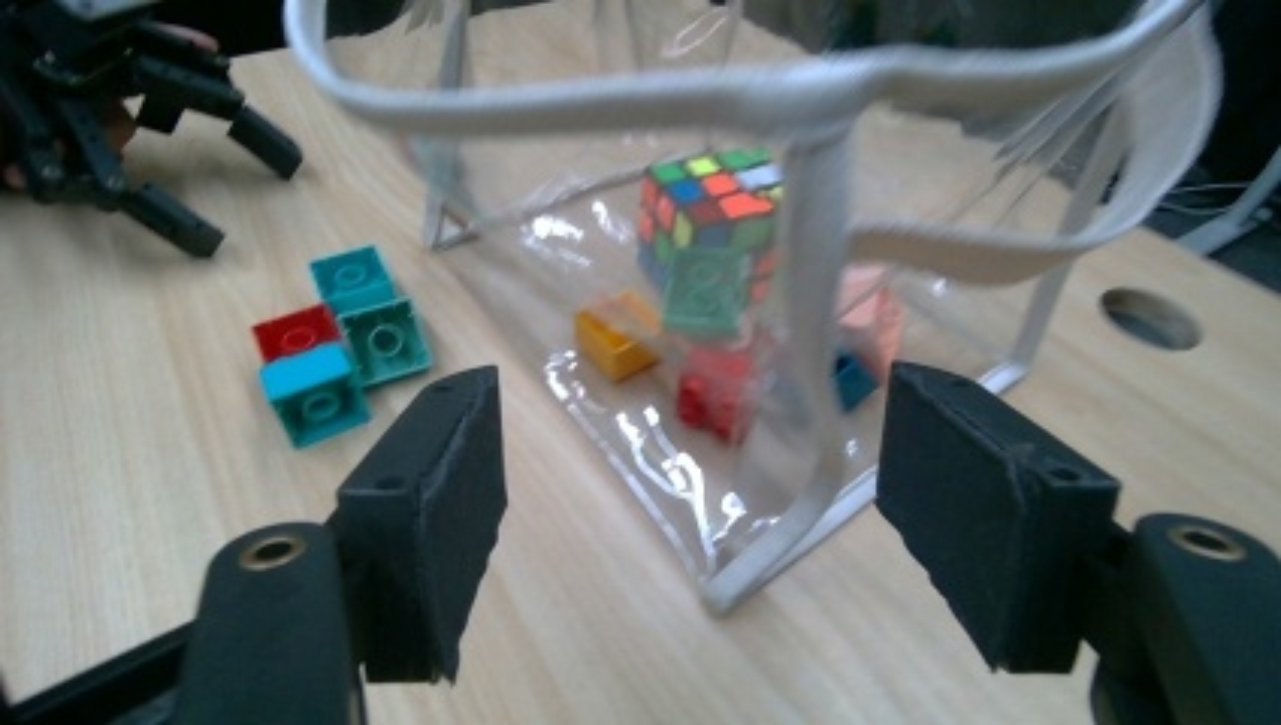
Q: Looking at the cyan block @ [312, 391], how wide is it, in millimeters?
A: Maybe 32 mm.
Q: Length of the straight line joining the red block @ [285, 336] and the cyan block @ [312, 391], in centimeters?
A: I'd say 4 cm.
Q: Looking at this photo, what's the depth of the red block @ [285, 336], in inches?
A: The camera is 11 in from the red block @ [285, 336].
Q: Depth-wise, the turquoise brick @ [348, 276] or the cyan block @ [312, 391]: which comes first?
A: Should be the cyan block.
